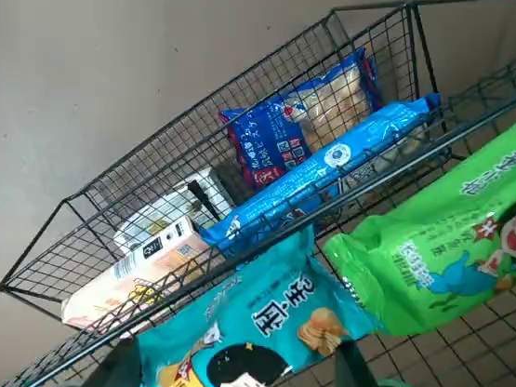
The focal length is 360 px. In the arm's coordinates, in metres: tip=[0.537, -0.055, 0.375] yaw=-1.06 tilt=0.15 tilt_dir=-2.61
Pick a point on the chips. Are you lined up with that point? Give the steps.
Chips: at (239, 332)
Spot straight below the gripper: (239, 343)
Gap right in the image ≈ 0.001 m
Gap up in the image ≈ 0.018 m
Image right, in the arm's axes = (cos(yaw), sin(yaw)) = (cos(-1.06), sin(-1.06)) = (0.489, -0.872)
Image up, in the arm's axes = (-sin(yaw), cos(yaw)) = (0.872, 0.489)
Move = gap right × image right + gap up × image up = 0.001 × (0.489, -0.872) + 0.018 × (0.872, 0.489) = (0.016, 0.008) m
Goal = tip + move = (0.537, -0.055) + (0.016, 0.008) = (0.553, -0.047) m
Length of the move = √(0.016² + 0.008²) = 0.018 m
Lined up (within 0.02 m)? 0.018 < 0.02, so yes
